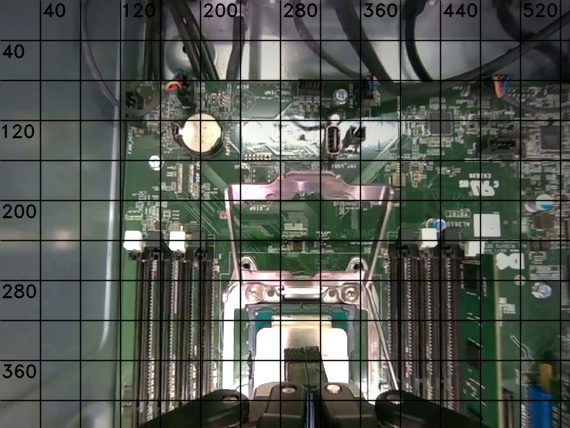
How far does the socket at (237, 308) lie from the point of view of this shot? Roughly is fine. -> About 7 inches.
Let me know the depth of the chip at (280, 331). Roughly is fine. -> About 7 inches.
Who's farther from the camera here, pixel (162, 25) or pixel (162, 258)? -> Pixel (162, 25).
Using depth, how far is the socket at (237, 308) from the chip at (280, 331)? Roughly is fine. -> About 1 inch.
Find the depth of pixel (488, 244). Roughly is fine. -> About 7 inches.
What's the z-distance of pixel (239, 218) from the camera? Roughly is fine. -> About 7 inches.
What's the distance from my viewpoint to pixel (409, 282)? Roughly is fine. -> About 7 inches.
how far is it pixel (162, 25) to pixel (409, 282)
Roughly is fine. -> About 8 inches.
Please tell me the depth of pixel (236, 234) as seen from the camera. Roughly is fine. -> About 7 inches.
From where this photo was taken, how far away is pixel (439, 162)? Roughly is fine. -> About 7 inches.
